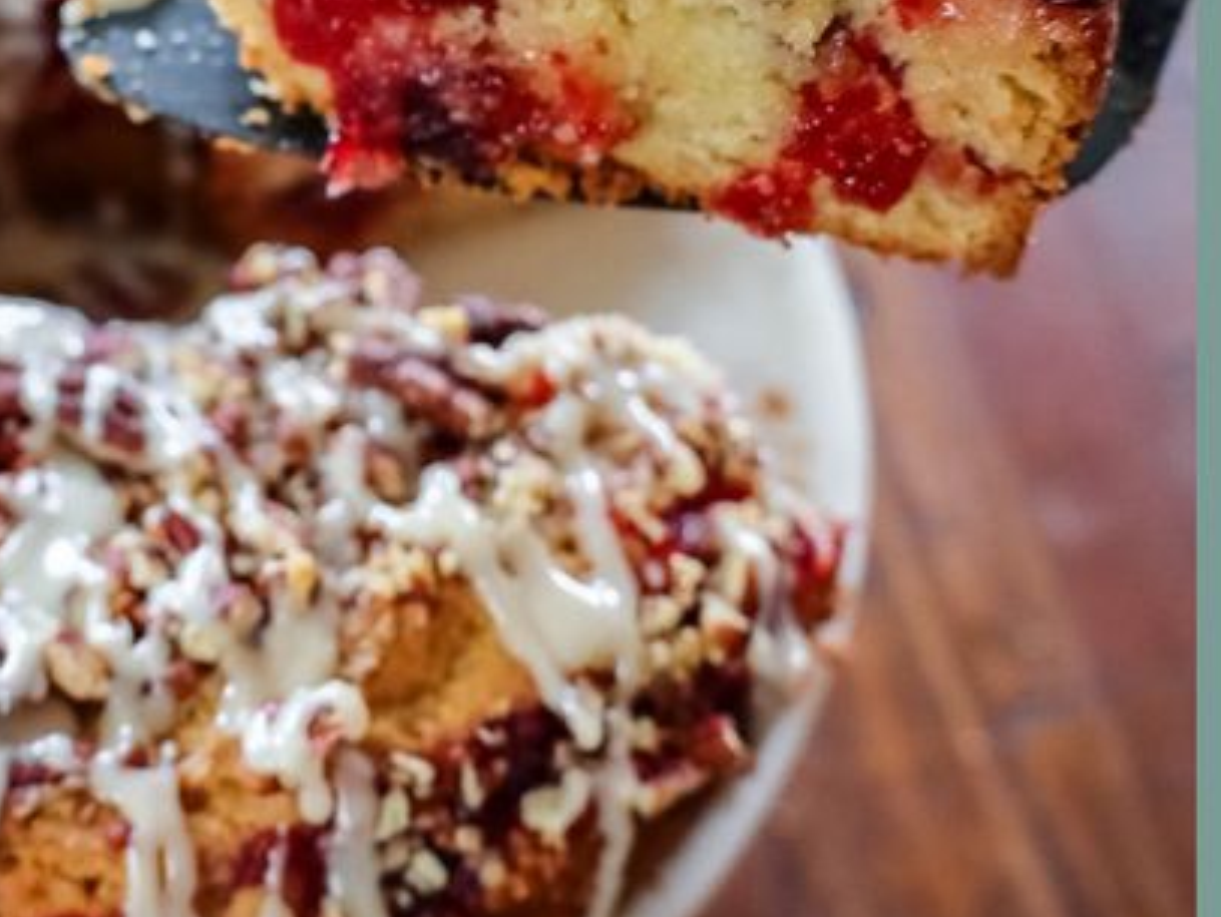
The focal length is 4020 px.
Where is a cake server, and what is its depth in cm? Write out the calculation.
Pixel: (221, 85)
Edges: (70, 67), (1177, 25)
Span in pixels = sqrt((1177 - 70)^2 + (67 - 25)^2) = 1108 px
True span ≈ 12.9 cm
Depth = focal length * true span / span in pixels = 4020 * 12.9 / 1108 = 46.8 cm
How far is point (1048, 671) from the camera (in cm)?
61.2
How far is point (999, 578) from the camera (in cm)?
62.2
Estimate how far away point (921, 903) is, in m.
0.598
